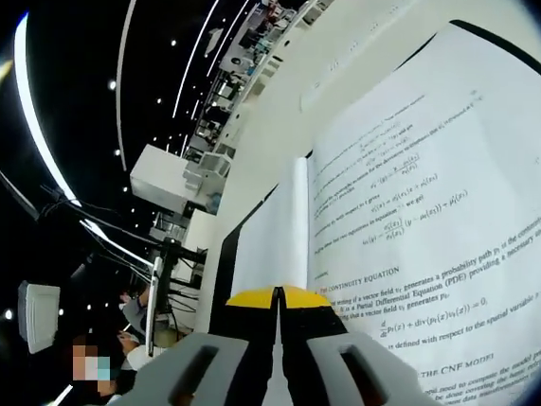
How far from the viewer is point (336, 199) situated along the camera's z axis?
11.9 centimetres

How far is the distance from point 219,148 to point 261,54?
3481mm

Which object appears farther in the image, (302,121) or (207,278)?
(207,278)

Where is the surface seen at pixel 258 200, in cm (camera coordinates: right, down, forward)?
(-1.8, -0.4, 30.0)

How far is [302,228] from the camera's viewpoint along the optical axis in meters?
0.144

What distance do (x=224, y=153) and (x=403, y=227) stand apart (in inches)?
129.94

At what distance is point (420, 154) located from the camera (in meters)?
0.074

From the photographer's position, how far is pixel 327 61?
25.2 cm

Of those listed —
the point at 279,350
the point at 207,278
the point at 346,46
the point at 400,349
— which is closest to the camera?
the point at 400,349

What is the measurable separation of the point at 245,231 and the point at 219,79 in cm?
562.7

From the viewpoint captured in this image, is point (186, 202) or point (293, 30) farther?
point (186, 202)

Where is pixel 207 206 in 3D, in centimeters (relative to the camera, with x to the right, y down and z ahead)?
(-131.8, 8.1, 401.3)

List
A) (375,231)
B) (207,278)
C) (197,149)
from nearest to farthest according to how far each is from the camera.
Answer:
(375,231), (207,278), (197,149)

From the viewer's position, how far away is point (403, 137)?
86 mm

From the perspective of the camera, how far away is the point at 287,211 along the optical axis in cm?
17.5

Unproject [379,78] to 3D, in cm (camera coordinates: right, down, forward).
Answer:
(9.4, -10.8, 12.9)

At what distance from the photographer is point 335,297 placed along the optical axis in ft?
0.299

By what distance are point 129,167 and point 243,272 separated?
495.1 cm

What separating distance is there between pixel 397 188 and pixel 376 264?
37mm

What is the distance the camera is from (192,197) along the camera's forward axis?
415.1 cm

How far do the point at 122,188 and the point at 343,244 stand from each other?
518.4cm

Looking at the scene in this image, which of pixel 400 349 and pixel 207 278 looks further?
pixel 207 278

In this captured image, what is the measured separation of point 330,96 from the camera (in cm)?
20.4
